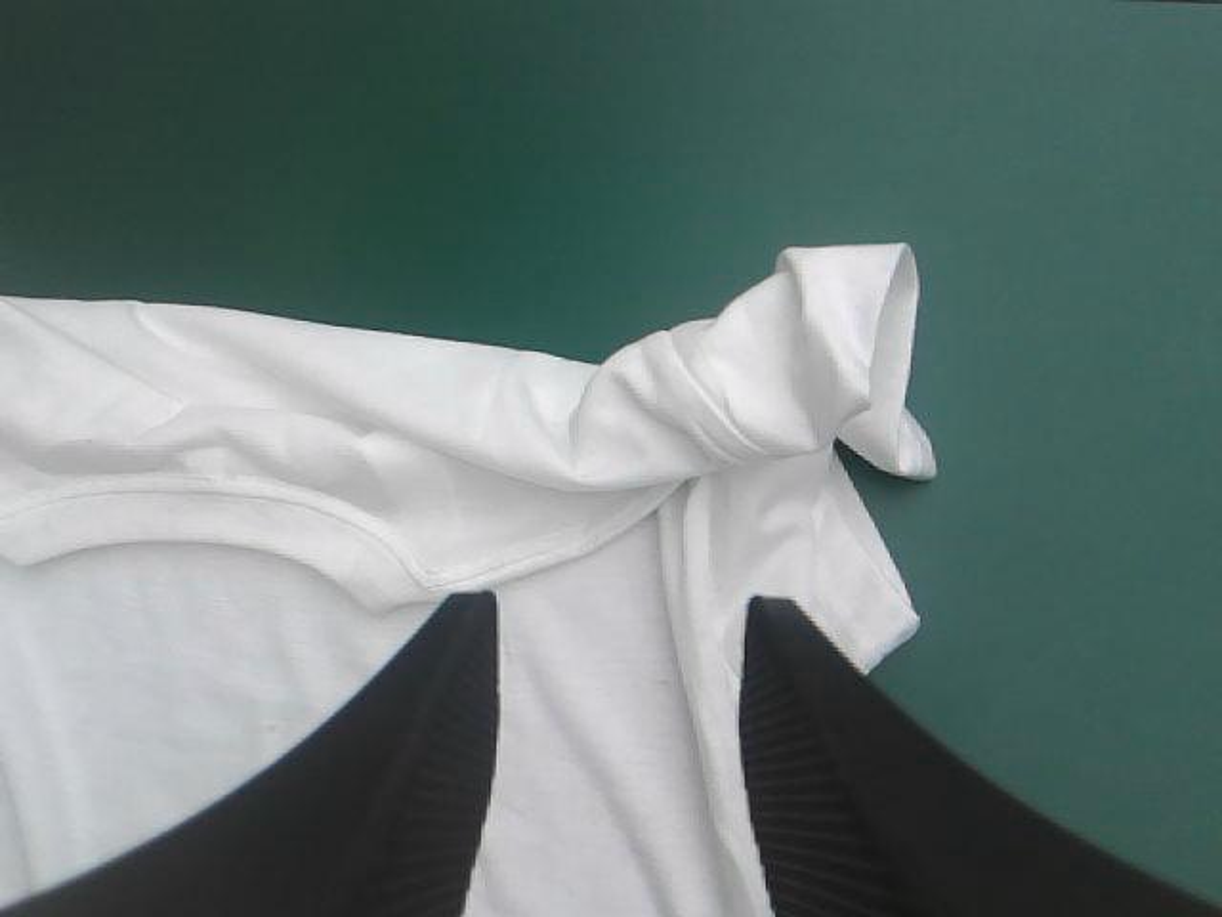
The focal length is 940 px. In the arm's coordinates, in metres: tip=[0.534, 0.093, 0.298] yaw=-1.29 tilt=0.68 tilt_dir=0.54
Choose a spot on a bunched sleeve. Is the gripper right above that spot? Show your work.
Bunched sleeve: pixel (802, 365)
Spot straight below the gripper: (728, 686)
Gap right in the image ≈ 0.027 m
Gap up in the image ≈ 0.088 m
Image right, in the arm's axes = (cos(yaw), sin(yaw)) = (cos(-1.29), sin(-1.29)) = (0.277, -0.961)
Image up, in the arm's axes = (-sin(yaw), cos(yaw)) = (0.961, 0.277)
Move = gap right × image right + gap up × image up = 0.027 × (0.277, -0.961) + 0.088 × (0.961, 0.277) = (0.092, -0.002) m
New position = tip + move = (0.534, 0.093) + (0.092, -0.002) = (0.626, 0.091) m
Distance to move = √(0.092² + (-0.002)²) = 0.092 m
Lined up (within 0.02 m)? 0.092 ≥ 0.02, so no
